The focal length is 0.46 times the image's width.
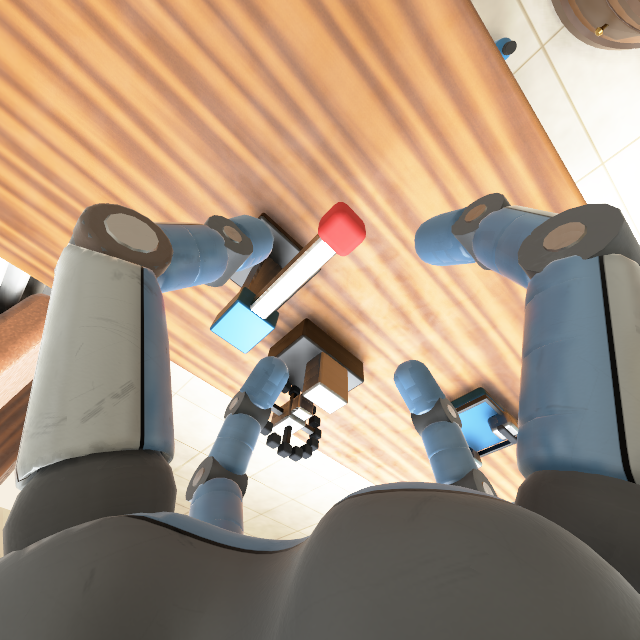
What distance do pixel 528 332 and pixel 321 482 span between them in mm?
2715

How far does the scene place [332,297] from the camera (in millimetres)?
494

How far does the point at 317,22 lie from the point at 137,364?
393mm

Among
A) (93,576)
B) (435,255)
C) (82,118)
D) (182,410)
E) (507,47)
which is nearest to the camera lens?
(93,576)

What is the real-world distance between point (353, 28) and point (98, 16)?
0.844 ft

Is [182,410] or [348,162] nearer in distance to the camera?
[348,162]

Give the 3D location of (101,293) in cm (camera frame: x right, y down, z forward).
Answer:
(-4.5, -0.6, 6.6)

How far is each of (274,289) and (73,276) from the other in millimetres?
240

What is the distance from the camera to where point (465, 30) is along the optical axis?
1.010ft

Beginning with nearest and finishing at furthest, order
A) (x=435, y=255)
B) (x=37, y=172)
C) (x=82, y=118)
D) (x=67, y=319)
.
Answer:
(x=67, y=319)
(x=435, y=255)
(x=82, y=118)
(x=37, y=172)

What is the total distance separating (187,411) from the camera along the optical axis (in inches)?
81.10

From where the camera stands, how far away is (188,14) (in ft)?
1.030

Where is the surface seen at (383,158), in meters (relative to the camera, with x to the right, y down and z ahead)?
(0.076, -0.192, 0.377)

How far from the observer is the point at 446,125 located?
354 millimetres

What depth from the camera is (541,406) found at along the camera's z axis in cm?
5.6

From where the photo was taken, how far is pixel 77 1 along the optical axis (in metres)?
0.314

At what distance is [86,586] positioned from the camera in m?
0.035

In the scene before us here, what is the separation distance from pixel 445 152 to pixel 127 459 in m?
0.424

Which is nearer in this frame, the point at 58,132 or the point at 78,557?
the point at 78,557

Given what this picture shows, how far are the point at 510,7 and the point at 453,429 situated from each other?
1.279 m

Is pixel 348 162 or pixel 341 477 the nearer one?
pixel 348 162

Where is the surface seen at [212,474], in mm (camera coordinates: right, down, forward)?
(-50, 73, 149)

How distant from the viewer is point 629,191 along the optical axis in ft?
3.759
